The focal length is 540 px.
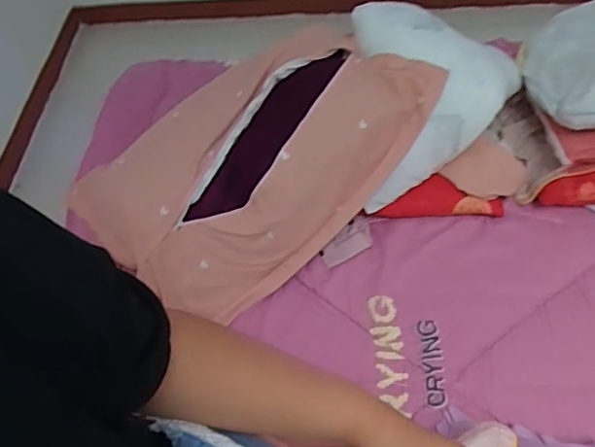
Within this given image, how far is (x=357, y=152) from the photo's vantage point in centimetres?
92.8

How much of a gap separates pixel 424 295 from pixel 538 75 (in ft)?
1.56

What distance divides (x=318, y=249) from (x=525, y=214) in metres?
0.40

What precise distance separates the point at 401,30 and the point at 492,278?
0.48 meters

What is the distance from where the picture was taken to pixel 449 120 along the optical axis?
93.7 centimetres

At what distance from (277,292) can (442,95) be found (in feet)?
1.47

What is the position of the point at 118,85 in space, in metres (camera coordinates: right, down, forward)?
(-0.456, -0.350, 1.373)

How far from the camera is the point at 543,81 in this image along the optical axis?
1.01 metres

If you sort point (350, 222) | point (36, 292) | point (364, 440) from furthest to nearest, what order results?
point (350, 222)
point (364, 440)
point (36, 292)

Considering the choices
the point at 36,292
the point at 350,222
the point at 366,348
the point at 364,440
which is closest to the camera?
the point at 36,292

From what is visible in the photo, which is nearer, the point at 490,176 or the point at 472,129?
the point at 472,129

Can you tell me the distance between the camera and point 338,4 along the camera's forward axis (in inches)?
88.38

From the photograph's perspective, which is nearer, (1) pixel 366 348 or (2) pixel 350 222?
(1) pixel 366 348

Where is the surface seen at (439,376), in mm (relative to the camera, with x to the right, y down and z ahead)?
(225, 242, 852)

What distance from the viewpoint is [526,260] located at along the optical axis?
37.46 inches

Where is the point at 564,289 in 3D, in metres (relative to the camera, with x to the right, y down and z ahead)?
(0.455, 0.112, 0.919)

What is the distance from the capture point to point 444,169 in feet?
3.30

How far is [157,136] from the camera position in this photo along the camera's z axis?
3.271 ft

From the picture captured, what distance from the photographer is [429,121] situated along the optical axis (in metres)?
0.94

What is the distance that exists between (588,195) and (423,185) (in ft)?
0.98

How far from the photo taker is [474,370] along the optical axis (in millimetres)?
851

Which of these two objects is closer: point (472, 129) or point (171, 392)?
point (171, 392)

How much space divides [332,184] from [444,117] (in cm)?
22.9
